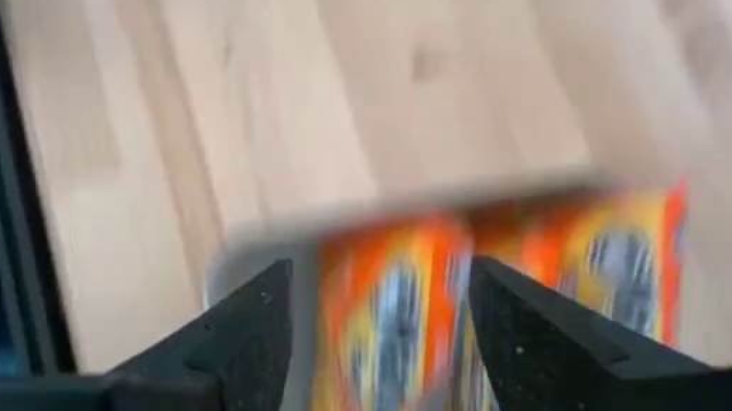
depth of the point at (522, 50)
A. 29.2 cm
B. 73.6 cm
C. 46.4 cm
A
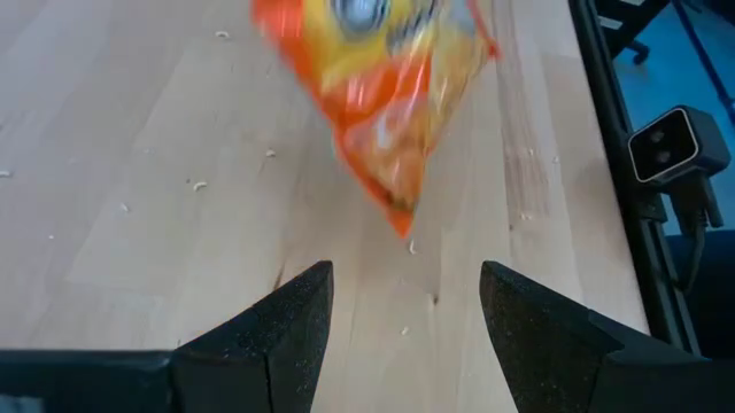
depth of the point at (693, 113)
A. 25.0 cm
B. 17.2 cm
A
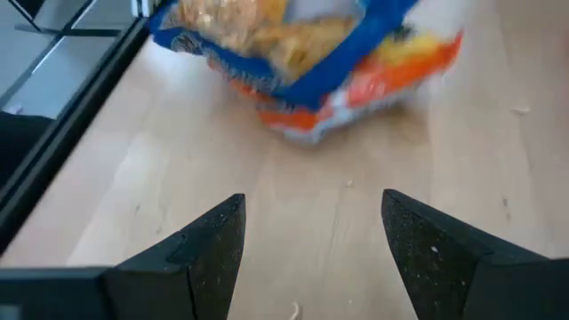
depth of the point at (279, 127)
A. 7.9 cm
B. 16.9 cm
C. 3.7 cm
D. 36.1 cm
B
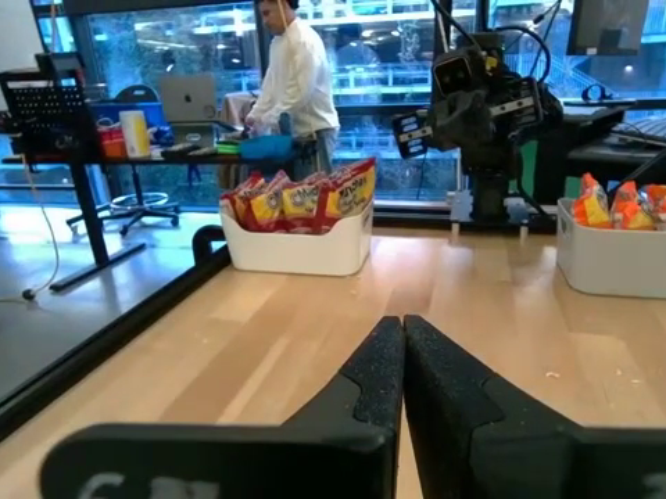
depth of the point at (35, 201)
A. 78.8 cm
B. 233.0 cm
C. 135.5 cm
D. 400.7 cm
D
